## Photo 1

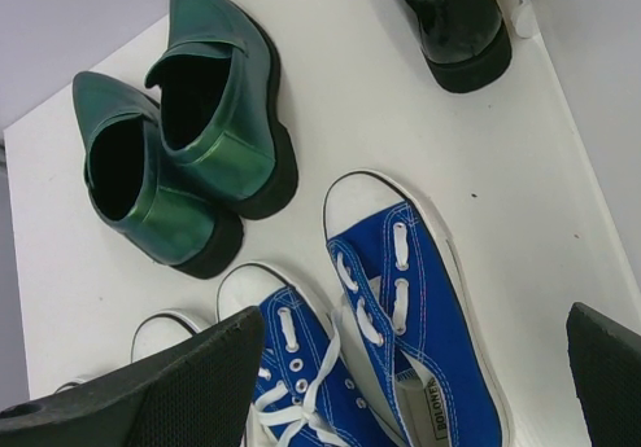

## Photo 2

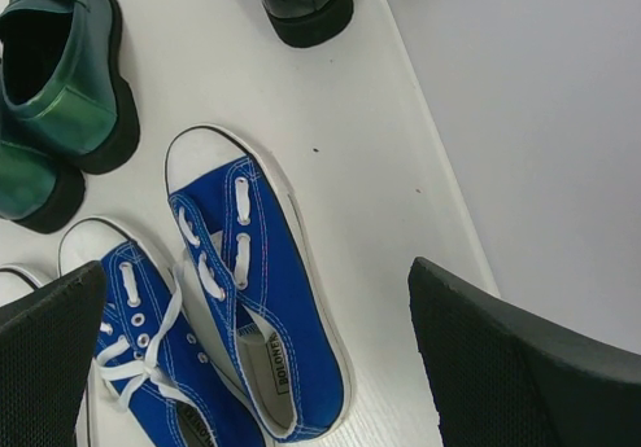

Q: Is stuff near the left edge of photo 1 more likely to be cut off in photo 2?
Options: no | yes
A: yes
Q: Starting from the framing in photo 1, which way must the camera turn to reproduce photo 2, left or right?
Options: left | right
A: right
